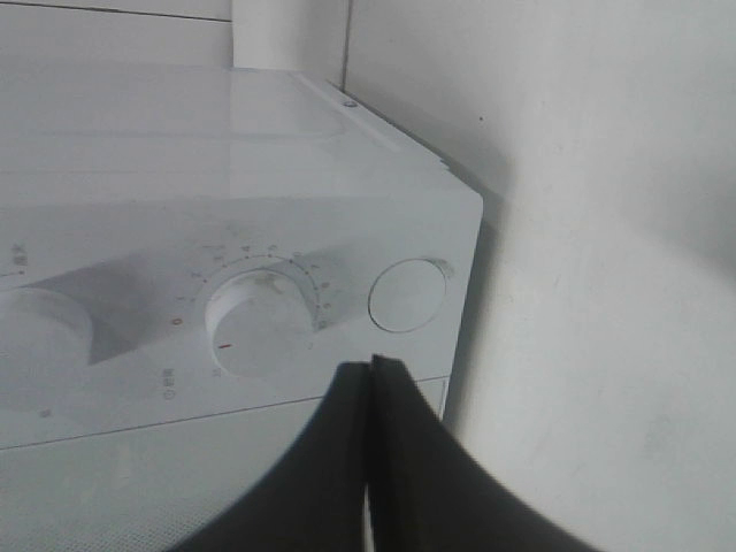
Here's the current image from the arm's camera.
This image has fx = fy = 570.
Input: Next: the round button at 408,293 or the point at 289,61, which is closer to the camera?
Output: round button at 408,293
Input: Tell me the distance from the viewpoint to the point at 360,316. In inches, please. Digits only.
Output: 9
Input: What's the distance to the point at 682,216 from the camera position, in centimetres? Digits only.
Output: 17
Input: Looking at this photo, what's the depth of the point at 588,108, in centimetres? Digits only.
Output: 20
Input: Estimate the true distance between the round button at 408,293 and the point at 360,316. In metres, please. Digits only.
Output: 0.02
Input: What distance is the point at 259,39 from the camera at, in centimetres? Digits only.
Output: 72
